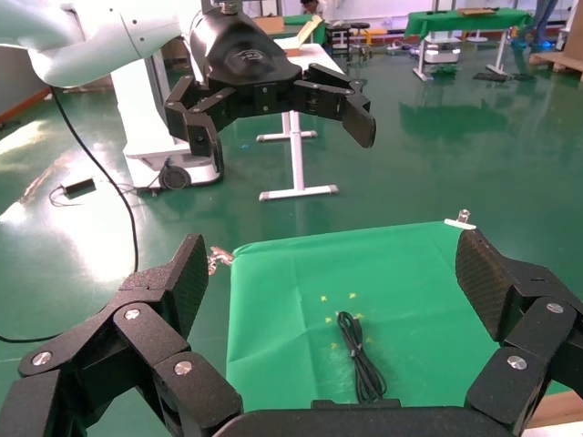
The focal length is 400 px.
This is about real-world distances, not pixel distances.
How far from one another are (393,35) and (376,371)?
515.4 cm

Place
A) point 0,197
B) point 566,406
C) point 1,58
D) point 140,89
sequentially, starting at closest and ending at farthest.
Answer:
1. point 566,406
2. point 140,89
3. point 0,197
4. point 1,58

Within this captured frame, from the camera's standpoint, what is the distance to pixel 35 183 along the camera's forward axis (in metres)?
2.550

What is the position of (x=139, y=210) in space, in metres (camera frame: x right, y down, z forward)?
(-0.805, -0.041, 2.142)

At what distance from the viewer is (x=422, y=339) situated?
70.7 cm

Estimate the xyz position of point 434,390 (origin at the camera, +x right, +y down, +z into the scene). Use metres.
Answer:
(0.226, 0.272, 0.615)

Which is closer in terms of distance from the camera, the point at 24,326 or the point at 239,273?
the point at 239,273

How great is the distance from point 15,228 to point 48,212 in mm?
181

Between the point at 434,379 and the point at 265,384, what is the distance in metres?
0.277

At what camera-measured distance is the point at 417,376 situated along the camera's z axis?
2.099ft

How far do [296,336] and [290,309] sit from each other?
70 mm

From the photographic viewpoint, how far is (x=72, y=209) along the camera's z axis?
2242 mm

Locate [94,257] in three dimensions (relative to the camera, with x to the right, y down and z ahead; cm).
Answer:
(-90.4, 17.8, 184.8)

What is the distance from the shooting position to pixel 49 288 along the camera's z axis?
167.5cm

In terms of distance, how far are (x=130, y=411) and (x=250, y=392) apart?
493 millimetres

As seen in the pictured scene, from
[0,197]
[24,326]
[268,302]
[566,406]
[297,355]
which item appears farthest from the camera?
[0,197]

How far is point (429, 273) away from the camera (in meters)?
0.856

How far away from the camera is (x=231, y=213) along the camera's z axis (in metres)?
2.072

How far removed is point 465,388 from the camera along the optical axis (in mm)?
614

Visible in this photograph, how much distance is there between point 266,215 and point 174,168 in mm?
645

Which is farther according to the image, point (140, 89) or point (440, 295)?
point (140, 89)

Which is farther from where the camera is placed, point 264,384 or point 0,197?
point 0,197

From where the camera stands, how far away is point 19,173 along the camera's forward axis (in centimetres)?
268.5
